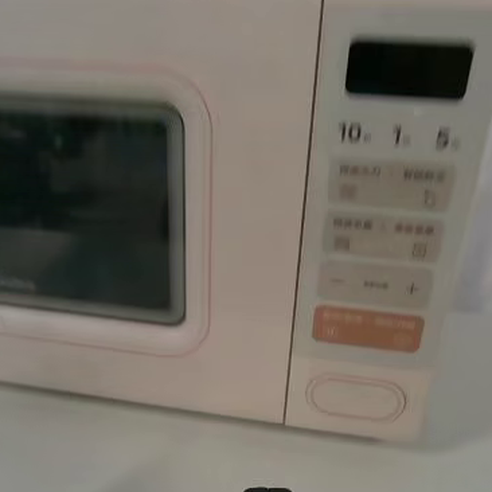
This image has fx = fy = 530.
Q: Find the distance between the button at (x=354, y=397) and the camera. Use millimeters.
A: 309
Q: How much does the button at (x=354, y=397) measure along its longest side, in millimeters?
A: 57
